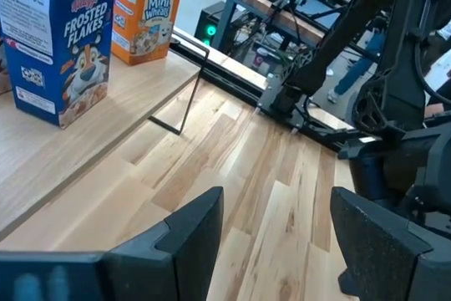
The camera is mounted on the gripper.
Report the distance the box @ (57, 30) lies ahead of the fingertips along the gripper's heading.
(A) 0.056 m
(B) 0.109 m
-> B
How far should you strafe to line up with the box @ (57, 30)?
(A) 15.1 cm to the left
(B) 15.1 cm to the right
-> A
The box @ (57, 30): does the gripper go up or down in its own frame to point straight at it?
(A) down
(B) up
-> B
